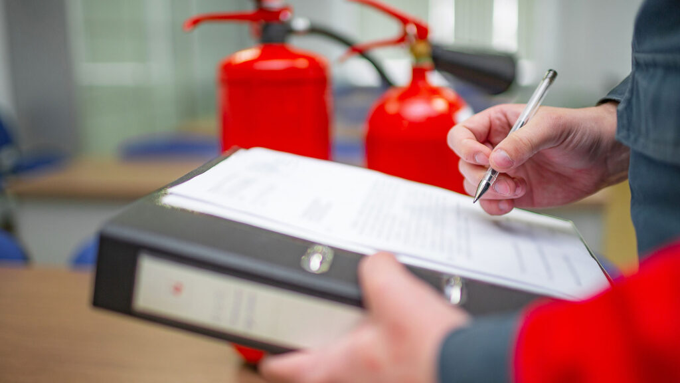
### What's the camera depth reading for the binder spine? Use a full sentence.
The depth of the binder spine is 45.7 centimeters.

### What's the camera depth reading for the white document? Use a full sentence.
The depth of the white document is 56.5 centimeters.

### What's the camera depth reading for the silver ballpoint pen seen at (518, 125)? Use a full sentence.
The depth of the silver ballpoint pen seen at (518, 125) is 62.6 centimeters.

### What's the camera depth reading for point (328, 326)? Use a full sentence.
The depth of point (328, 326) is 45.5 centimeters.

